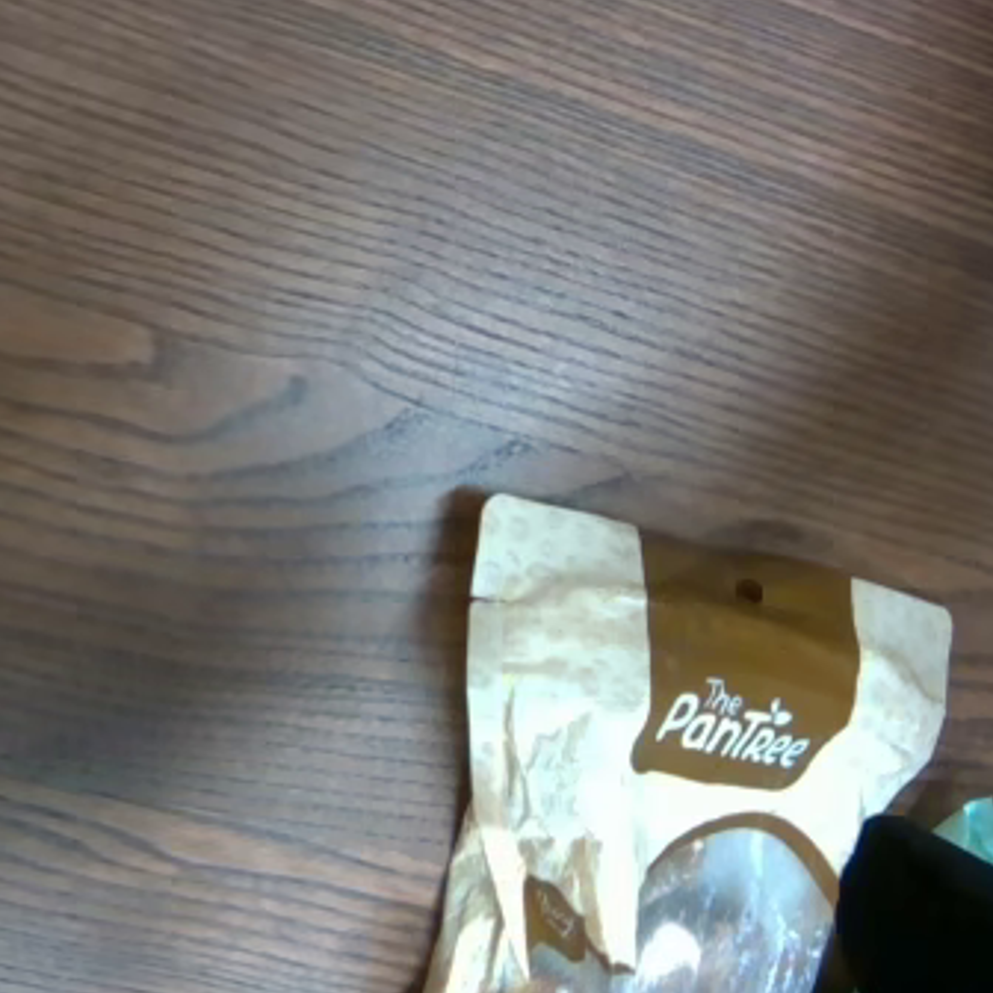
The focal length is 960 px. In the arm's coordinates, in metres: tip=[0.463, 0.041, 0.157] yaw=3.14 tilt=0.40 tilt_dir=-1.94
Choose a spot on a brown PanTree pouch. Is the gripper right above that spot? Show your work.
Brown PanTree pouch: at (704, 687)
Spot straight below the gripper: (268, 595)
Offset right in the image ≈ 0.105 m
Offset up in the image ≈ -0.018 m
Image right, in the arm's axes = (cos(yaw), sin(yaw)) = (cos(3.14), sin(3.14)) = (-1.000, 0.002)
Image up, in the arm's axes = (-sin(yaw), cos(yaw)) = (-0.002, -1.000)
Move = offset right × image right + offset up × image up = 0.105 × (-1.000, 0.002) + (-0.018) × (-0.002, -1.000) = (-0.105, 0.018) m
New position = tip + move = (0.463, 0.041) + (-0.105, 0.018) = (0.358, 0.059) m
Length of the move = √((-0.105)² + 0.018²) = 0.107 m
Lined up (within 0.02 m)? 0.107 ≥ 0.02, so no
